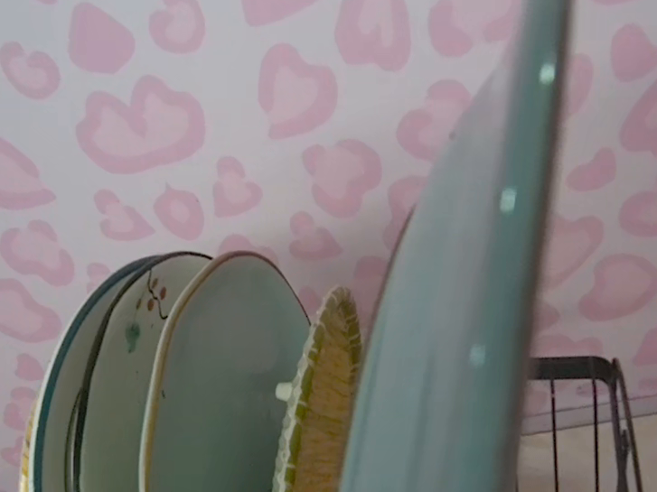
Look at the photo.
Q: I want to know how far the spot at pixel (61, 284) is from the camera. Answer in a sentence.
A: Looking through the camera, the spot at pixel (61, 284) is about 56.9 centimeters away.
Q: So how much further back is the spot at pixel (475, 81) than the spot at pixel (125, 403), then? Answer in a sentence.
A: Along the depth axis, the spot at pixel (475, 81) lies beyond the spot at pixel (125, 403) by 21.5 centimeters.
Q: Can you tell how far the spot at pixel (149, 3) is from the camera? Answer in a sentence.
A: The spot at pixel (149, 3) has a depth from the camera of 44.4 centimeters.
Q: what is distance of the spot at pixel (600, 258) to the camera
Answer in a sentence.
A: The spot at pixel (600, 258) has a depth from the camera of 52.8 centimeters.
Q: distance from camera to the spot at pixel (183, 214)? Answer in a sentence.
A: The range from the camera to the spot at pixel (183, 214) is 52.7 centimeters.
Q: In this picture, how far from the camera is the spot at pixel (391, 186)? Answer in a sentence.
A: Along the camera's viewing axis, the spot at pixel (391, 186) is 50.3 centimeters out.
